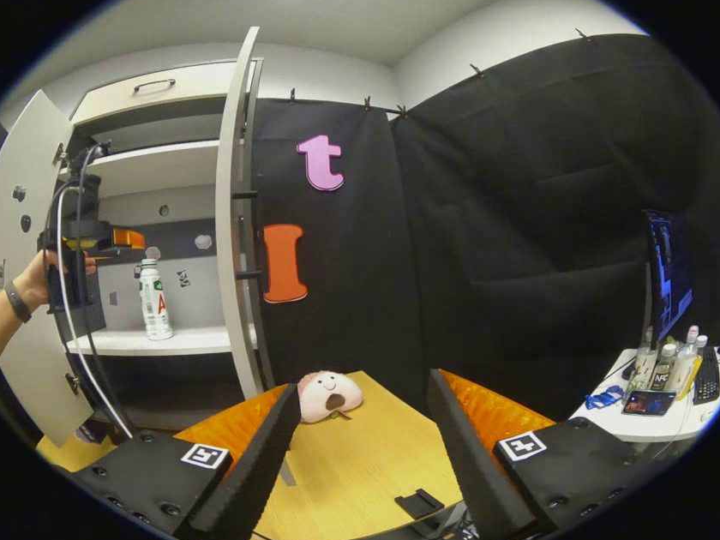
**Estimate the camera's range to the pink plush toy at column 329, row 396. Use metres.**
It's 0.785 m away.

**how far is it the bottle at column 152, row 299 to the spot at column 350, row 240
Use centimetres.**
Roughly 75.6 cm.

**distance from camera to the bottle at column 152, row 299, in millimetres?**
Depth: 499 mm.

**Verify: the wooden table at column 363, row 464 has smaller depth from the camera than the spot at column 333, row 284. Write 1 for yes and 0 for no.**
1

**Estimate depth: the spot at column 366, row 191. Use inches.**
Looks like 43.4 in.

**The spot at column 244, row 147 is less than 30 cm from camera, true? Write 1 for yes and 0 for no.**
0

